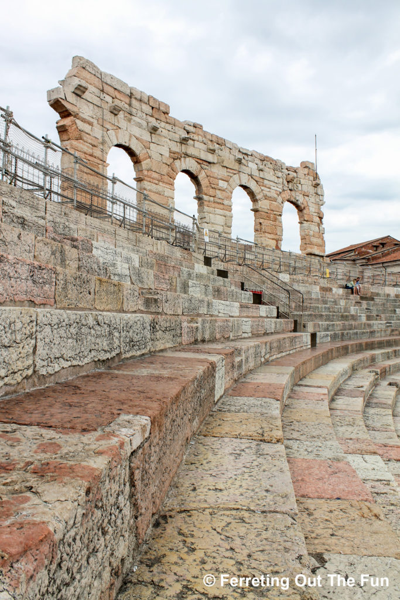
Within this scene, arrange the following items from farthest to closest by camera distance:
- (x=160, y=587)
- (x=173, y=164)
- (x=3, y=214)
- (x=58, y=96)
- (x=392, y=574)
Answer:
(x=173, y=164) > (x=58, y=96) > (x=3, y=214) > (x=392, y=574) > (x=160, y=587)

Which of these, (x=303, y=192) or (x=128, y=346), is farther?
(x=303, y=192)

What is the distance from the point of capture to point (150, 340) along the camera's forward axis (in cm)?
343

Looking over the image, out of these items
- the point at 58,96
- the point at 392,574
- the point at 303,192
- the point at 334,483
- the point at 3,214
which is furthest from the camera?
the point at 303,192

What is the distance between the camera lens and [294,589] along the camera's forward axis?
1.23 m

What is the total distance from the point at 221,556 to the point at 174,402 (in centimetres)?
76

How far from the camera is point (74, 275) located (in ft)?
9.94

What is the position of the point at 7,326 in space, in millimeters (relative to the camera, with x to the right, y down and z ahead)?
(-868, 118, 1746)

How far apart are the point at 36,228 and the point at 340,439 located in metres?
3.98

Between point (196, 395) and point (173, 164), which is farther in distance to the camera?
point (173, 164)

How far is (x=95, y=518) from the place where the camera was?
108cm

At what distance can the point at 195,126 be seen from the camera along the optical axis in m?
15.8

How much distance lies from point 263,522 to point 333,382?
4.35 metres

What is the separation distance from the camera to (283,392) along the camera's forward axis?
3830mm

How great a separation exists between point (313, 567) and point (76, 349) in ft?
5.31

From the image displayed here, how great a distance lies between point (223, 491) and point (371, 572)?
674mm

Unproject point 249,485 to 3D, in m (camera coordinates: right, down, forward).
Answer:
(0.24, 0.90, 1.88)

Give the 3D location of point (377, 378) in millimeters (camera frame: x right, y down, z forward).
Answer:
(3328, 1477, 7250)

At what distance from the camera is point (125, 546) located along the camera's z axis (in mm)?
1295

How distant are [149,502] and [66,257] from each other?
112 inches

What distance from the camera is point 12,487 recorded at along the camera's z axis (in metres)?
1.03

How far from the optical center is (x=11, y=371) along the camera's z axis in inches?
70.2

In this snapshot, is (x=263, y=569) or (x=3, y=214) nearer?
(x=263, y=569)
